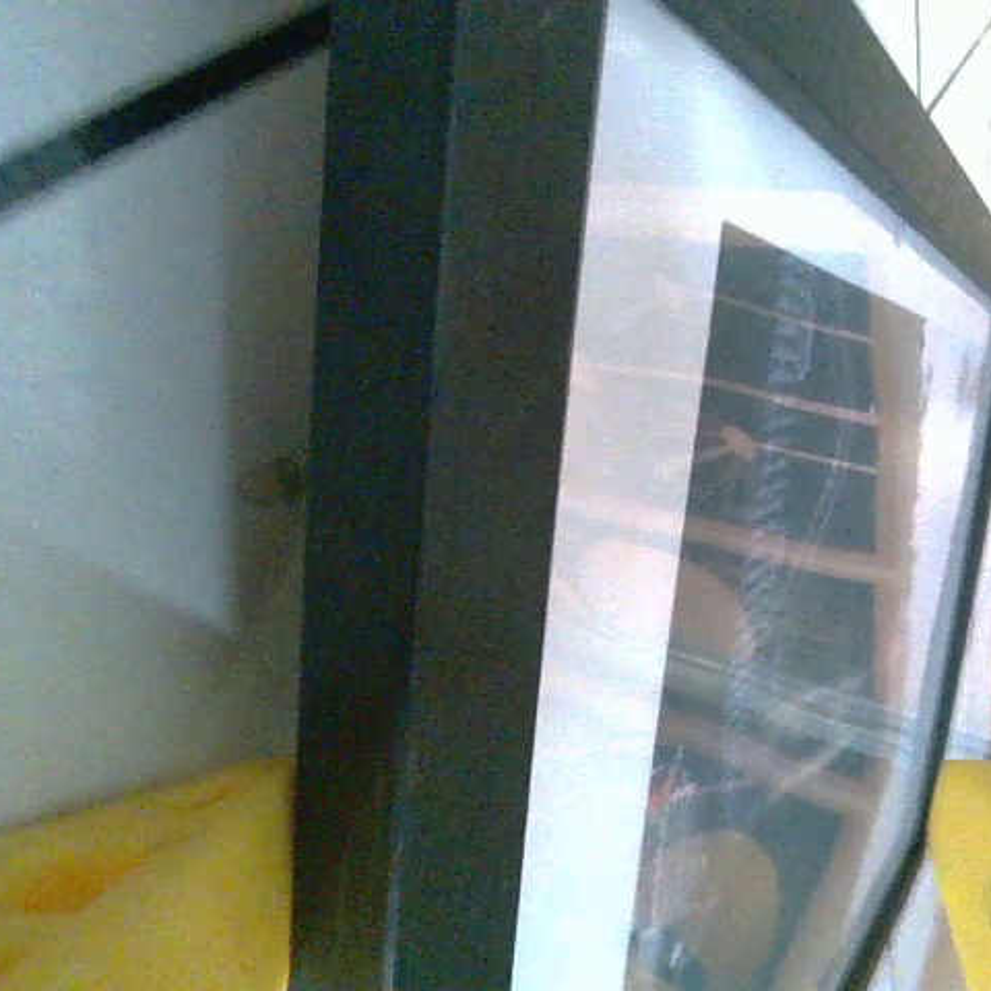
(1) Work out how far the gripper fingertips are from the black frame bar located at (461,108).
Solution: 7.3 centimeters
